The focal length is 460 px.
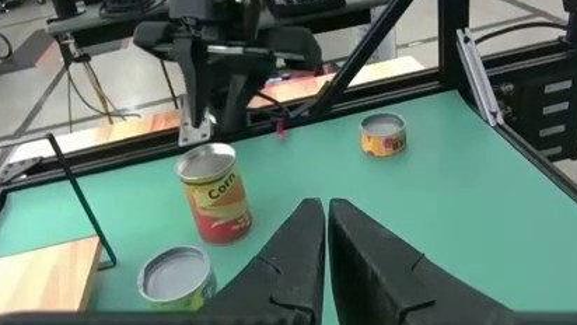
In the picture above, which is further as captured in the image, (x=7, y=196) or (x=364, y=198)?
(x=7, y=196)

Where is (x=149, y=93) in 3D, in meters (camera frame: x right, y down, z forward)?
(-0.973, -0.486, 3.130)

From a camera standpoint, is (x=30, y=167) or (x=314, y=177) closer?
(x=314, y=177)

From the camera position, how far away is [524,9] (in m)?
3.270

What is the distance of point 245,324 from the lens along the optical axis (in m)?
0.036

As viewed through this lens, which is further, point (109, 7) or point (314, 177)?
point (109, 7)

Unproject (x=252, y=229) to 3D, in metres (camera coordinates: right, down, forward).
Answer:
(-0.043, 0.079, 0.547)

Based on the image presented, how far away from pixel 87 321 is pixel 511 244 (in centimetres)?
49.5

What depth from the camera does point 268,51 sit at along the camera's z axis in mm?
427

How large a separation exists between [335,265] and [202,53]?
1.257 ft

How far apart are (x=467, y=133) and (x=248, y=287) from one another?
2.053 ft

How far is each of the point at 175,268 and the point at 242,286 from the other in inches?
14.09

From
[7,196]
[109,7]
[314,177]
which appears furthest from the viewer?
[109,7]

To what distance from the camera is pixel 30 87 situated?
12.055 ft

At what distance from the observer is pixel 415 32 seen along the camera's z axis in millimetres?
2993

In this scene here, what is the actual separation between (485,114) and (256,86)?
374 millimetres

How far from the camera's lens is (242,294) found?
6.3 centimetres

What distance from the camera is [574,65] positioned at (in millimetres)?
740

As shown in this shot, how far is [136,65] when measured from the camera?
357.7cm

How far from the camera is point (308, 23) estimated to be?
104.1 centimetres

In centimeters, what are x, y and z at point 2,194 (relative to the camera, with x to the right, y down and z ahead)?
(-43.9, 4.8, 68.8)

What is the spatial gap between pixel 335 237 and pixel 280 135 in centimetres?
61.6

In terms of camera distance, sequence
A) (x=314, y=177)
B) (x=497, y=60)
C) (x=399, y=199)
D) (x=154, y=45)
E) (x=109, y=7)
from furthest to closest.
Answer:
(x=109, y=7) → (x=497, y=60) → (x=314, y=177) → (x=399, y=199) → (x=154, y=45)
